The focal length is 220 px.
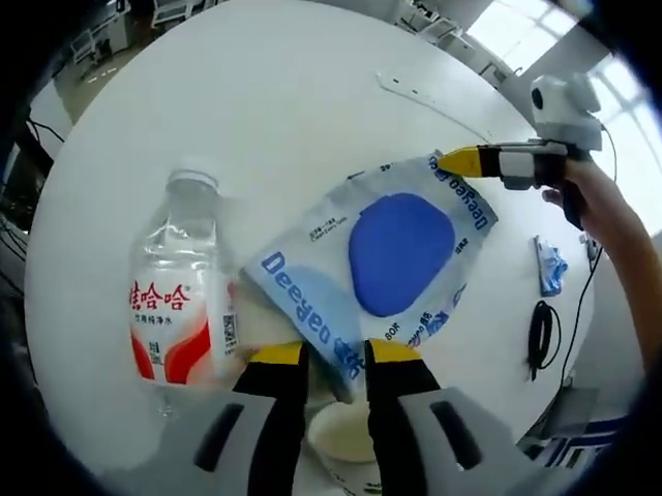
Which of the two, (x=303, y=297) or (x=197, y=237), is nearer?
(x=197, y=237)

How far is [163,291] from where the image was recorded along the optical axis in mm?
63

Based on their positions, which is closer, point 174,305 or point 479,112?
point 174,305

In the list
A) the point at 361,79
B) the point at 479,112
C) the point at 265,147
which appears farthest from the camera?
the point at 479,112

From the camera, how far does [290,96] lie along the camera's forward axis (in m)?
0.18

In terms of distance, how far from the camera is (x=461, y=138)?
0.26 metres

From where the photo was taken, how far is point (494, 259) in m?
0.20

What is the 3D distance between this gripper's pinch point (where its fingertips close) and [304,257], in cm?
4.7

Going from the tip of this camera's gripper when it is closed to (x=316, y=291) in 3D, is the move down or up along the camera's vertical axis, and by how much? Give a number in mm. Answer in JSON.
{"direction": "up", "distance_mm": 24}

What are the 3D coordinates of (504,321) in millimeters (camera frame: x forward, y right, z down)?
(187, 195, 89)

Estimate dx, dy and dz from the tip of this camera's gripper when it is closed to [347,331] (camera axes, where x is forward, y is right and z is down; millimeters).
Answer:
(1, 9, 1)

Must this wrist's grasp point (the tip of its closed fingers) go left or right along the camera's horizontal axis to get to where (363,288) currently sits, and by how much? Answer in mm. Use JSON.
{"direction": "right", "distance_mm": 20}

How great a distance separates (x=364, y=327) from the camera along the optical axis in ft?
0.44

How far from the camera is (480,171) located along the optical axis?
0.16m

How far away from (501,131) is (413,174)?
0.44 meters

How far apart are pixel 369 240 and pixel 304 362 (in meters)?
0.09

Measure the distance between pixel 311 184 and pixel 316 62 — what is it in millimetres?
209

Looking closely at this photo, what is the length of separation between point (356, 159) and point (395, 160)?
0.140 feet

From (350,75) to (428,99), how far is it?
0.14 metres

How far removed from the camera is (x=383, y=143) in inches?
7.69

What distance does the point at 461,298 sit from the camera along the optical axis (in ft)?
0.57

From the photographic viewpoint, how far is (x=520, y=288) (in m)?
0.21

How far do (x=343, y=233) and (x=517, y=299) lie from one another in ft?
0.83

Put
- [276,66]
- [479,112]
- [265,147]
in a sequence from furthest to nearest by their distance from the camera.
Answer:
[479,112] > [276,66] > [265,147]

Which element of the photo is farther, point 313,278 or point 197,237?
point 313,278

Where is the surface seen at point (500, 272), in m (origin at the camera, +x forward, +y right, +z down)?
(0.203, 0.192, 0.031)

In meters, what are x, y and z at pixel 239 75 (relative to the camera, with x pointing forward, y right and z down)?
(0.172, -0.110, -0.192)
